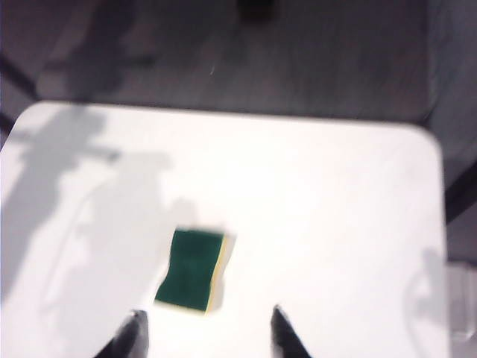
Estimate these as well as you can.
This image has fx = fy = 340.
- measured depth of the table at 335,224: 0.457 metres
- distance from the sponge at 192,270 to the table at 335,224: 0.200 metres
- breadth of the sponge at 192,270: 0.074 metres
